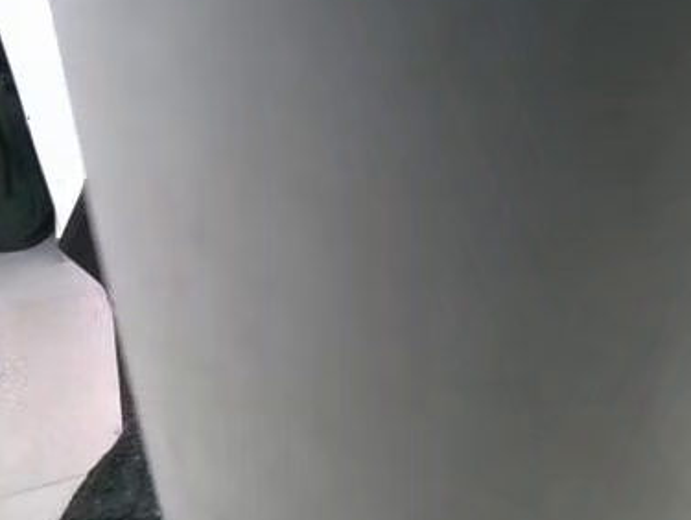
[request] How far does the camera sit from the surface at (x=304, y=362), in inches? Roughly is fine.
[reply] 2 in
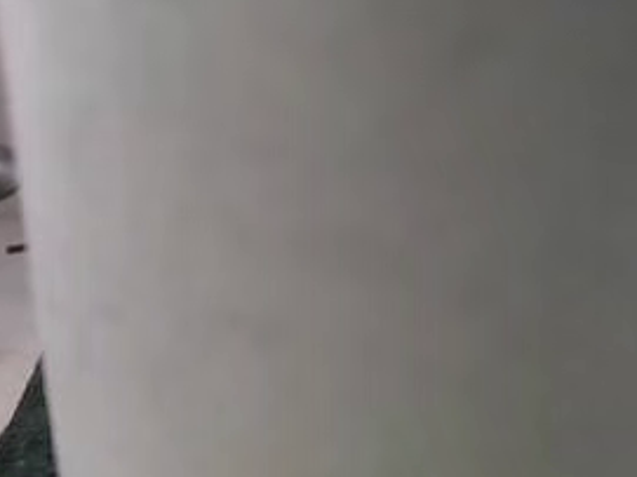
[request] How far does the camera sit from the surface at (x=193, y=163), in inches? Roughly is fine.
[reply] 2 in
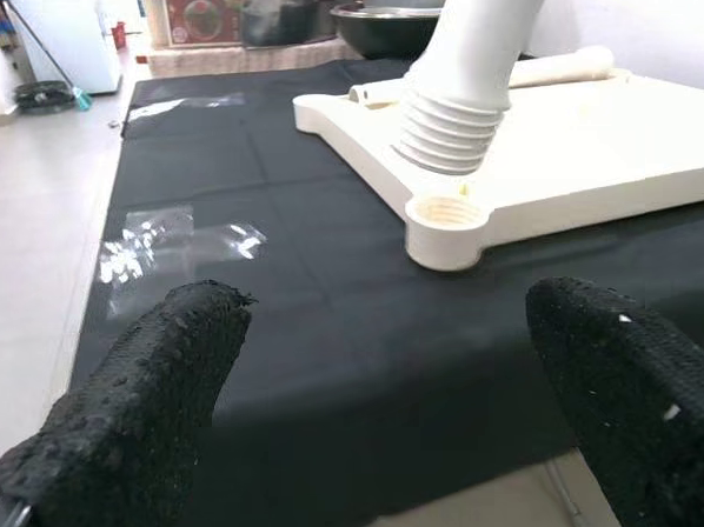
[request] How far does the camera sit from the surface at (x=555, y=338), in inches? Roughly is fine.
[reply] 4 in
